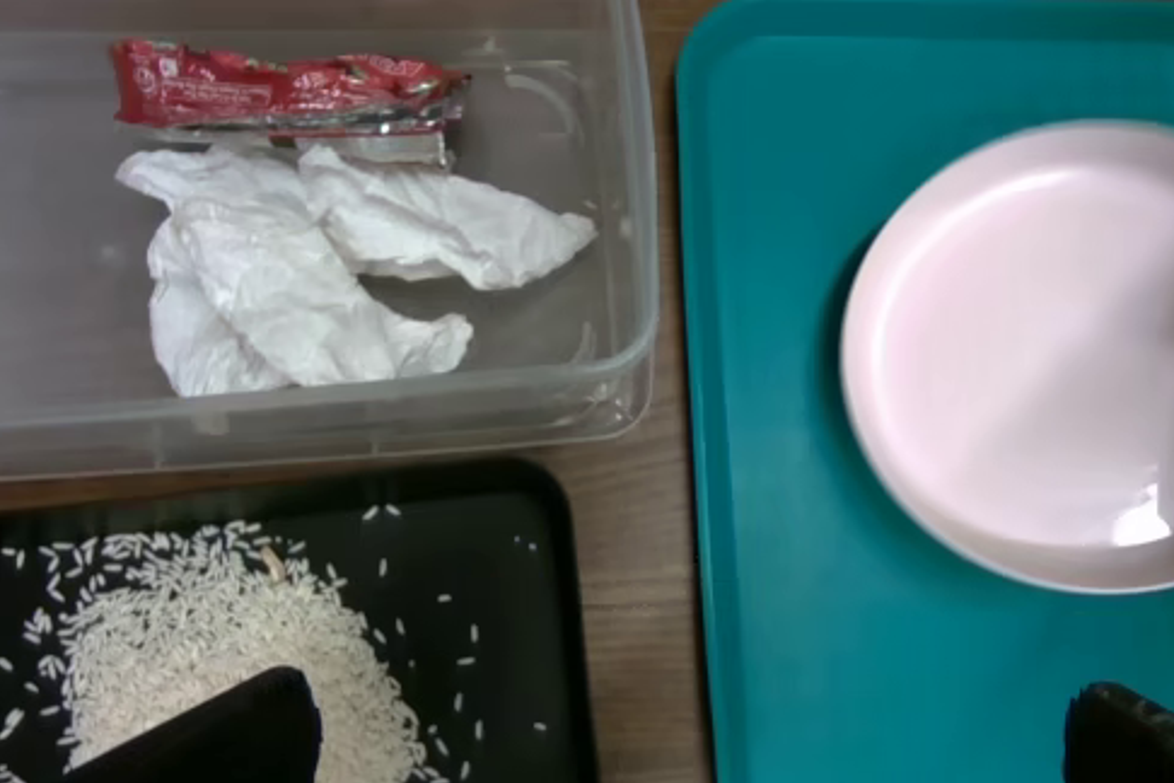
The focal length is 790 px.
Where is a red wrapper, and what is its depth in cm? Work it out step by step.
Pixel: (351, 95)
Endpoints: (119, 81), (459, 104)
Size in the image = √((459 − 119)² + (104 − 81)²) = 341 px
Actual size ≈ 12.4 cm
Distance = focal length × actual size / size in the image = 790 × 12.4 / 341 = 28.7 cm
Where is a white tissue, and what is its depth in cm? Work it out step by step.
Pixel: (416, 223)
Endpoints: (313, 203), (574, 256)
Size in the image = √((574 − 313)² + (256 − 203)²) = 266 px
Actual size ≈ 9.9 cm
Distance = focal length × actual size / size in the image = 790 × 9.9 / 266 = 29.4 cm
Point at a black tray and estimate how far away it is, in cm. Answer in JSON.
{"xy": [477, 544], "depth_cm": 32.3}
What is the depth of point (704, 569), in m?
0.321
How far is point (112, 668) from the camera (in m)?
0.300
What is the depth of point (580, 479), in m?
0.335
